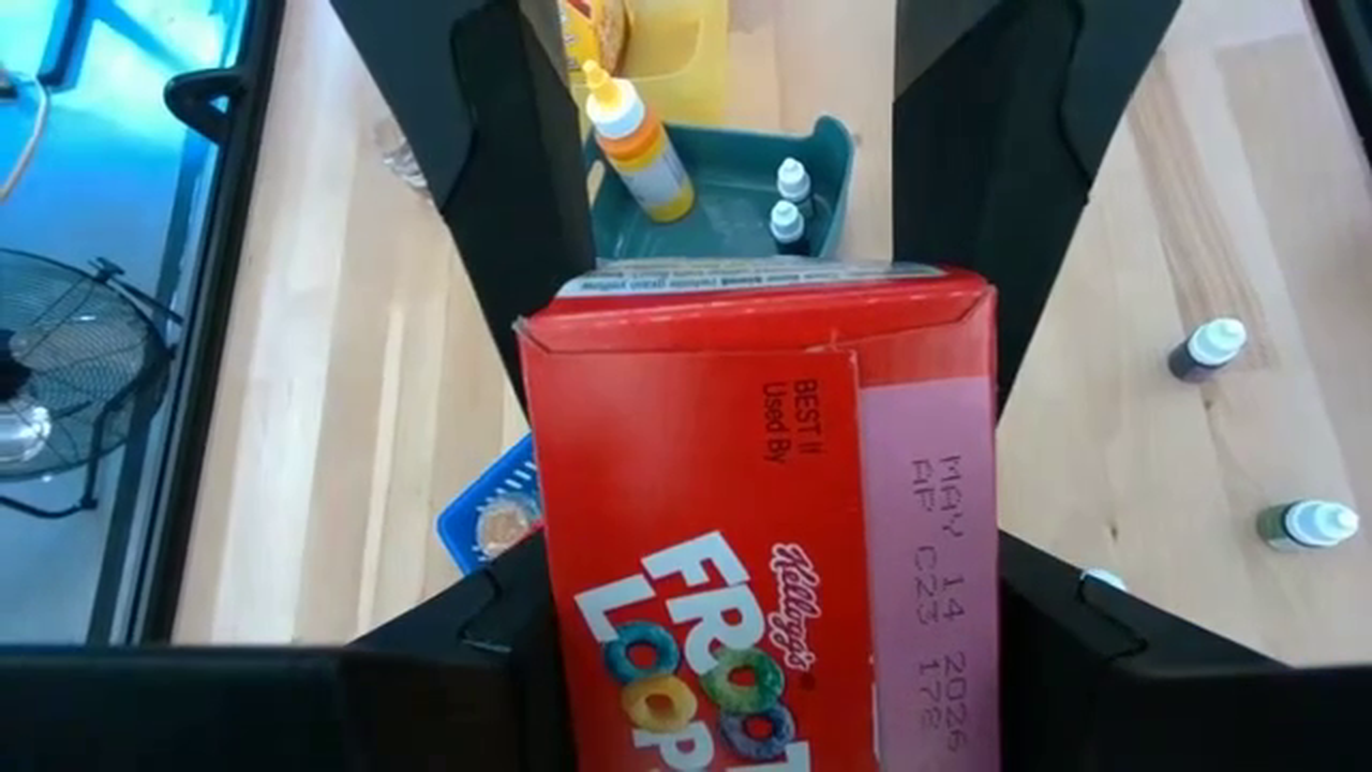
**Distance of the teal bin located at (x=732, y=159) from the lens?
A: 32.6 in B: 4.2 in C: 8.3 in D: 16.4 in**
D: 16.4 in

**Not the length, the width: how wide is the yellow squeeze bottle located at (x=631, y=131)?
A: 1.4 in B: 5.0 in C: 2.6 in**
A: 1.4 in

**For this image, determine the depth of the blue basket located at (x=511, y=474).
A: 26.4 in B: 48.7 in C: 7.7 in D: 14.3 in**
D: 14.3 in

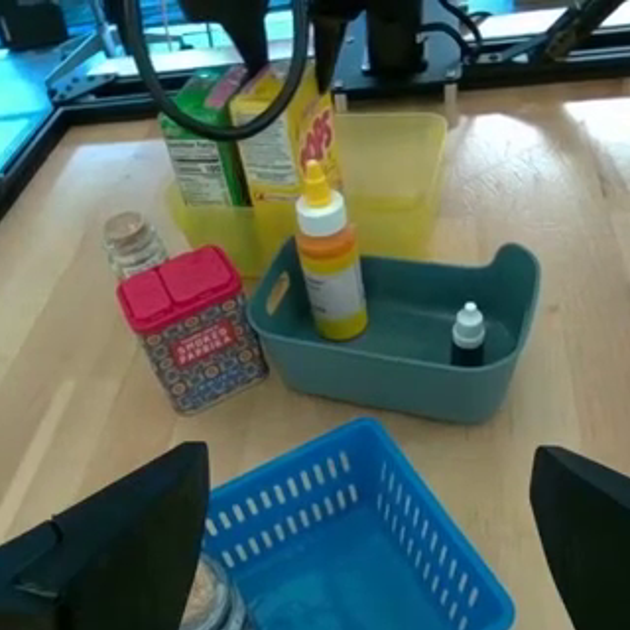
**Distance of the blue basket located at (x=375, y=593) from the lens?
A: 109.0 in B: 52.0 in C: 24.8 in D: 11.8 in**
D: 11.8 in

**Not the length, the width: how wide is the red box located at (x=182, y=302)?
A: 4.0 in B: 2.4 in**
B: 2.4 in

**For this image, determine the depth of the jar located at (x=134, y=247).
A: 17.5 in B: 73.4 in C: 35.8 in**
A: 17.5 in

